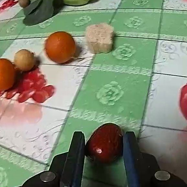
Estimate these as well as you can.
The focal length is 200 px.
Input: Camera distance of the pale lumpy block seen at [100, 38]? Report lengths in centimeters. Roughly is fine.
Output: Estimated at 18 cm.
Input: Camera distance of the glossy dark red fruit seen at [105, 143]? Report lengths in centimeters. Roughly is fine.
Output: Estimated at 11 cm.
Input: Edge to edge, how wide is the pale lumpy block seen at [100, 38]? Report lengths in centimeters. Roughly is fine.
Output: 3 cm, roughly.
